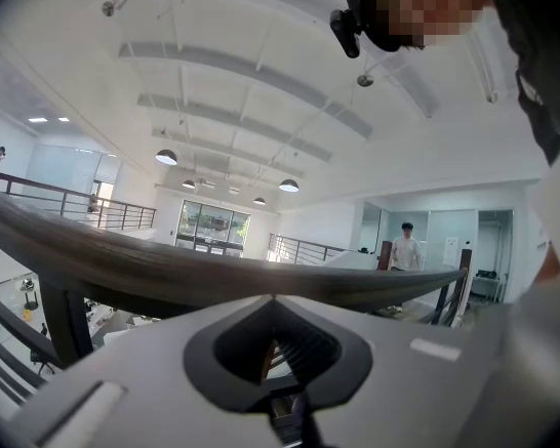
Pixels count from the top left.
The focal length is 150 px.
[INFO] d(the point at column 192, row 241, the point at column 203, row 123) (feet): 16.8
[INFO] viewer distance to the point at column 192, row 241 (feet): 21.4
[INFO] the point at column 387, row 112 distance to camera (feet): 7.3
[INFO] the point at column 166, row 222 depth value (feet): 19.1
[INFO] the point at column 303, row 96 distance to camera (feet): 7.5
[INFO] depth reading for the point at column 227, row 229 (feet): 23.3
